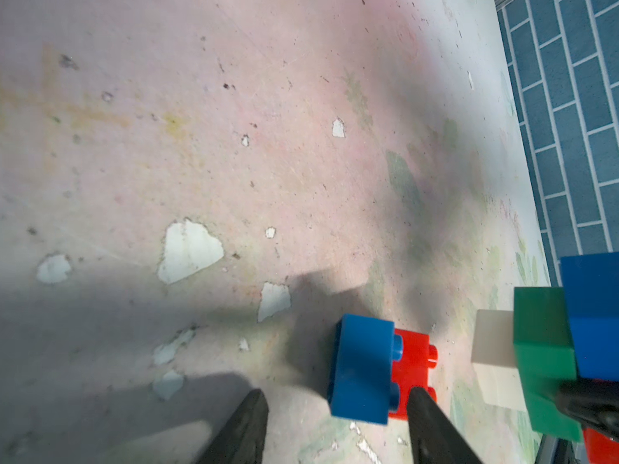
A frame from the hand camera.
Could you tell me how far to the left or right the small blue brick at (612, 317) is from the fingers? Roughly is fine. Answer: 4 inches right
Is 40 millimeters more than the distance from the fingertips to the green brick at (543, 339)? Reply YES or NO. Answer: NO
